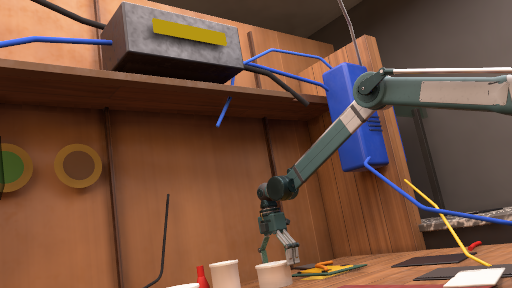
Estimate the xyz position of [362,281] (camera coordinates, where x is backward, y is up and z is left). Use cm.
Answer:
(-138.2, -47.0, -36.4)

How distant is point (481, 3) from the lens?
8.386ft

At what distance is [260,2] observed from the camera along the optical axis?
10.017 ft

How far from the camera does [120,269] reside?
1.66 meters

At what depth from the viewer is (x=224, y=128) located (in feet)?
7.29

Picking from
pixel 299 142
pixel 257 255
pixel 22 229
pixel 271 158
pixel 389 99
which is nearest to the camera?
pixel 389 99

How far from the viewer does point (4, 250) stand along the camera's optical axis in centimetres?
146.6

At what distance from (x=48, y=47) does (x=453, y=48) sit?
2.42 m

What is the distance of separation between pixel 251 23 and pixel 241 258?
79.86 inches

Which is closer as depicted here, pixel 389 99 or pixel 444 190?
pixel 389 99

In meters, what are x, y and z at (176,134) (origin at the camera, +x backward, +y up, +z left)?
(-2.030, 0.048, 0.400)

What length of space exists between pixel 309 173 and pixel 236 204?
2.224 ft

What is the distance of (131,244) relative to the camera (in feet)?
5.73

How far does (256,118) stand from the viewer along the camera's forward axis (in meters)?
2.39

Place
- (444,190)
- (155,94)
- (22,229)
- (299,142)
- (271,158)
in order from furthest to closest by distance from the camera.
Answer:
(444,190) > (299,142) > (271,158) > (155,94) > (22,229)

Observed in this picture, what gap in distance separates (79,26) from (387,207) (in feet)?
5.86

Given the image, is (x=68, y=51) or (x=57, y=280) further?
(x=68, y=51)

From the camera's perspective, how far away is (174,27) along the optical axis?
1625 mm

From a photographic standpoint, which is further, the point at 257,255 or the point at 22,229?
the point at 257,255

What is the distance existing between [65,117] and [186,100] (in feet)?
1.73

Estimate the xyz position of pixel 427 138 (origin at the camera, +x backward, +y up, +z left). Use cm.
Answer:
(-283.1, 3.9, -120.2)

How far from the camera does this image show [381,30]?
10.265 ft

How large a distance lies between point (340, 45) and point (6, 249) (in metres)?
2.84
